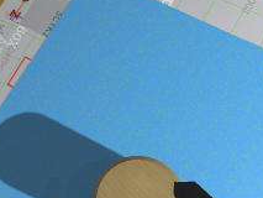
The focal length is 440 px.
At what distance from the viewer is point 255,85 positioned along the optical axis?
48.2cm

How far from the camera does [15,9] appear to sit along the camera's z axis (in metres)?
0.540

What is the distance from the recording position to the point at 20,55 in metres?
0.521

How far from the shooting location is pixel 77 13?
20.81 inches

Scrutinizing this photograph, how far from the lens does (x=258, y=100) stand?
1.564 feet

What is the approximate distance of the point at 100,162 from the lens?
0.473 meters

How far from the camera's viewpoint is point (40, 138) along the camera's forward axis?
19.20 inches
